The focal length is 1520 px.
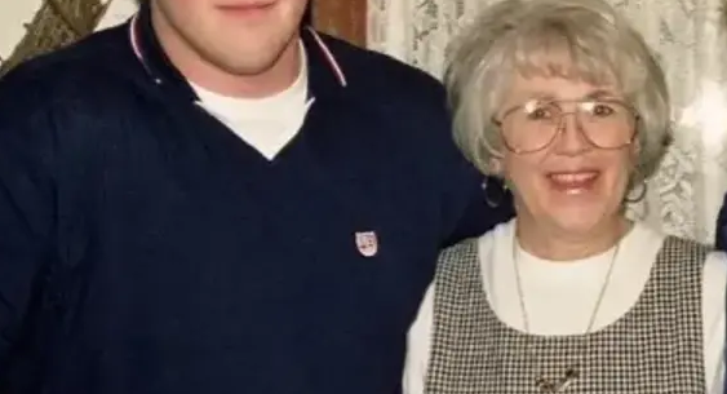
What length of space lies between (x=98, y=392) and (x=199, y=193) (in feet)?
0.85

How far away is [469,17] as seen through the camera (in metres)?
2.51

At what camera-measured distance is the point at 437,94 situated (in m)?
2.06

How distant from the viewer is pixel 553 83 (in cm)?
194

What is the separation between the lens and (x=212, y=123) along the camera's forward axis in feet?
5.99

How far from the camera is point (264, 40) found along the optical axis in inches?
70.4

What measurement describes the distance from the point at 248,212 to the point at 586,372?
1.53 feet

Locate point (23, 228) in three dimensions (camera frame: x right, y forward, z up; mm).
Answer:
(-381, 1746, -35)

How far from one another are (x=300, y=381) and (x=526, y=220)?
1.25ft

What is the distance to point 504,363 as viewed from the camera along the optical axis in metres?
1.92

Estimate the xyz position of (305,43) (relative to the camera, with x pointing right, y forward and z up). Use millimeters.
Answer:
(-76, 2002, 202)

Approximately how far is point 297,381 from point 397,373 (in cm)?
17

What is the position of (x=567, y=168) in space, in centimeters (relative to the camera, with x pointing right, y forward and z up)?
(26, 190, 4)

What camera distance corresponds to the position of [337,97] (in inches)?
76.3

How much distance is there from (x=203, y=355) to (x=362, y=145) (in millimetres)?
336

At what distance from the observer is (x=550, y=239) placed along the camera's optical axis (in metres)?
1.95

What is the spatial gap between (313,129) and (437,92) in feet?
0.84

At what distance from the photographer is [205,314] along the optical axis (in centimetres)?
178
